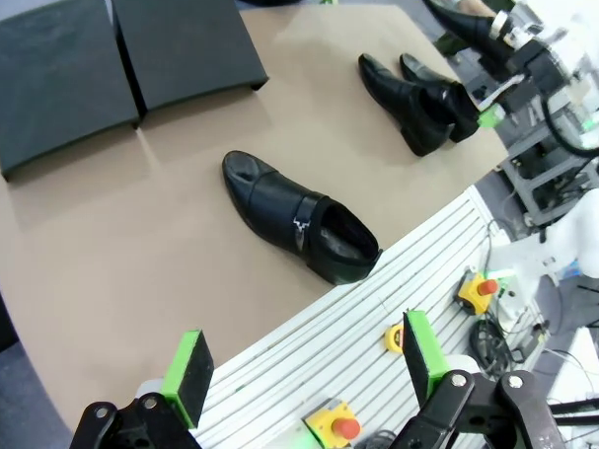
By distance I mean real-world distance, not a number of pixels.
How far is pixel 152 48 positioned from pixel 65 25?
0.490ft

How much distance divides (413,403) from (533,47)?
0.72m

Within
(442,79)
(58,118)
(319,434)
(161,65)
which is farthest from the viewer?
(442,79)

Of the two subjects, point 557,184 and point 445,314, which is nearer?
point 445,314

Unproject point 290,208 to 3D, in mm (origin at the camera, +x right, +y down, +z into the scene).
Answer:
(-12, -22, 490)

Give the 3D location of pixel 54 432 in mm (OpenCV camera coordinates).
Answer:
(-885, 749, 916)

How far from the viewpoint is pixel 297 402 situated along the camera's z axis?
600 mm

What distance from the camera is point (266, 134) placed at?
1.970ft

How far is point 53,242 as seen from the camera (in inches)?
15.87

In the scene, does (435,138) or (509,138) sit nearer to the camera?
(435,138)

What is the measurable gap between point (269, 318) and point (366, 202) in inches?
10.87

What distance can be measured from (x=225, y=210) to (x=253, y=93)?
23.9cm

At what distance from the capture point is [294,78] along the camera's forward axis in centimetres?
67.3

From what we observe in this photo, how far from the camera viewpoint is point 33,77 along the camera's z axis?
1.200 ft

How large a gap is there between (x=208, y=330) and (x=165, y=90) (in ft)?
1.13

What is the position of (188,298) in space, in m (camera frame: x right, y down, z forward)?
(-0.148, 0.099, 0.459)

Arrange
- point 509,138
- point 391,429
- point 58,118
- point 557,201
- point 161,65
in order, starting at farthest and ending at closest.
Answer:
point 509,138
point 557,201
point 391,429
point 161,65
point 58,118

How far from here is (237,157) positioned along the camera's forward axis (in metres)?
0.53

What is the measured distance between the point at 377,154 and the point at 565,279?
2.76 m

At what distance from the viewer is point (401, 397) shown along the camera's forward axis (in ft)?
2.25

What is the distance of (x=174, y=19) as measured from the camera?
48.8 cm

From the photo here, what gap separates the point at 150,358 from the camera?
41.0cm

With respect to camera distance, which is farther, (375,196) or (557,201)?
(557,201)
